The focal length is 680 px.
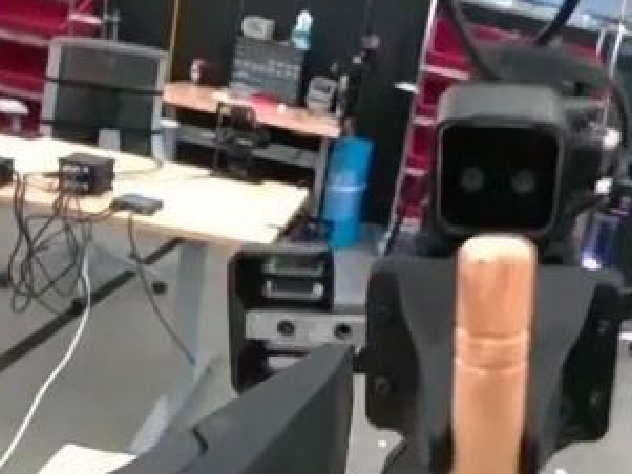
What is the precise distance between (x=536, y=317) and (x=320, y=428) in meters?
0.126

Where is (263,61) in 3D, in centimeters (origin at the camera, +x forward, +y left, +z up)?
(487.6, 33.4, 120.3)

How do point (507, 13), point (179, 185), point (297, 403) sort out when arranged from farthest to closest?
point (507, 13) > point (179, 185) > point (297, 403)

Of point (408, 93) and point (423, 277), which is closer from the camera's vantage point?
point (423, 277)

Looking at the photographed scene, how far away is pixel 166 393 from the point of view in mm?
2590

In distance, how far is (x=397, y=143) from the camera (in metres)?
4.628

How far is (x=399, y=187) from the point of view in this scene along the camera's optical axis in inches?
180.76

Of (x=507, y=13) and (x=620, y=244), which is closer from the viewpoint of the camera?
(x=620, y=244)

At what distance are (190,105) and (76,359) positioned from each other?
7.156ft

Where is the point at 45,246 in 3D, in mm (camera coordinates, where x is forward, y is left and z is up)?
(3381, 1202, -47)

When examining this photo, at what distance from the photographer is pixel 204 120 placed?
470.8cm

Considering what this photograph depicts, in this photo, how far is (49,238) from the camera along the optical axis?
3.375 meters

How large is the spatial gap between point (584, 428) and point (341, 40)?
15.678 ft

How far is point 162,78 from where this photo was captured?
3301 mm

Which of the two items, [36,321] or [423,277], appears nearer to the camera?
[423,277]

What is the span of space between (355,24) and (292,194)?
2.590 meters

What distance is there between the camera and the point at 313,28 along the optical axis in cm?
480.8

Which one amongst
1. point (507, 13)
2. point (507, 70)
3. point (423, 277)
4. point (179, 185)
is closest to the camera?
point (423, 277)

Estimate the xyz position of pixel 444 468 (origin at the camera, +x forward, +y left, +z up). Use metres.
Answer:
(0.153, -0.030, -0.054)

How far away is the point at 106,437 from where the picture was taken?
7.664ft

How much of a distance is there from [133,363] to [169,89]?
99.55 inches

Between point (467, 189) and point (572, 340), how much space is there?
0.235ft

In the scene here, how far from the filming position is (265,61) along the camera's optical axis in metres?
4.873
